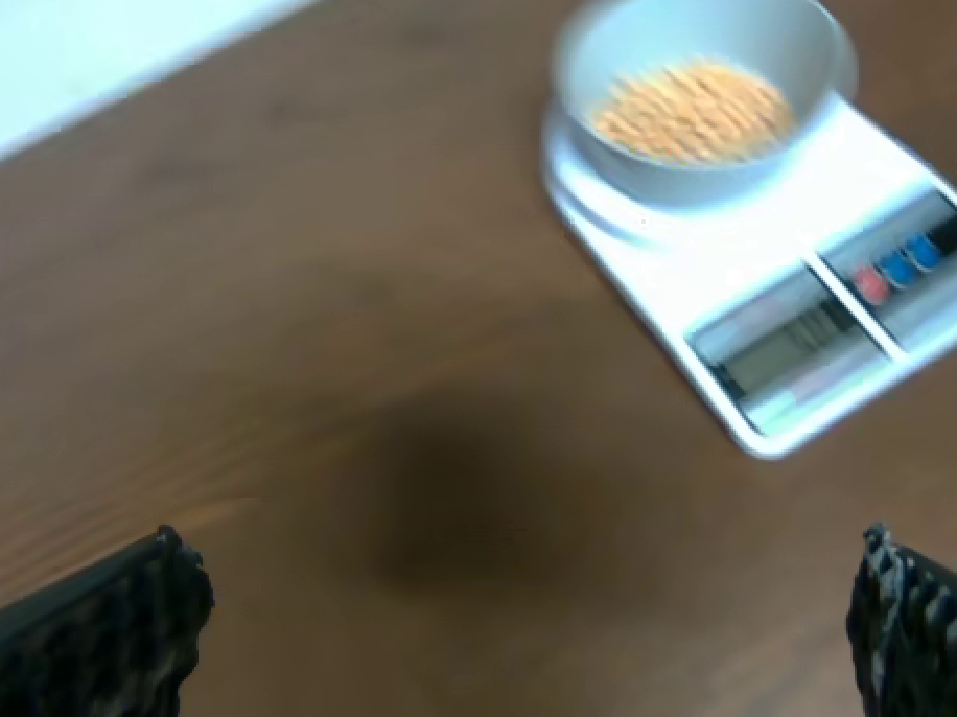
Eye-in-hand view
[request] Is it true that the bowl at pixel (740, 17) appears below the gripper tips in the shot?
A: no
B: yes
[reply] A
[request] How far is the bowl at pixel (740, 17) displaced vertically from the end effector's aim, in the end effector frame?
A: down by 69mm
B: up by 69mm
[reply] B
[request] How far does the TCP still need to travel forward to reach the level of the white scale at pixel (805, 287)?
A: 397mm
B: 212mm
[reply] B
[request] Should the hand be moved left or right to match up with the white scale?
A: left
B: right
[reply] B
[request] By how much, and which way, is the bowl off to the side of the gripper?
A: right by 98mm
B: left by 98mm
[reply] A
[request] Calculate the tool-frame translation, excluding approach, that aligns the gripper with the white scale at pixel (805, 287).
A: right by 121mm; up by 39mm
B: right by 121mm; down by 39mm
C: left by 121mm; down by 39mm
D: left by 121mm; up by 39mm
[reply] B
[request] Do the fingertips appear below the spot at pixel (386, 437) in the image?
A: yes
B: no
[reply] A
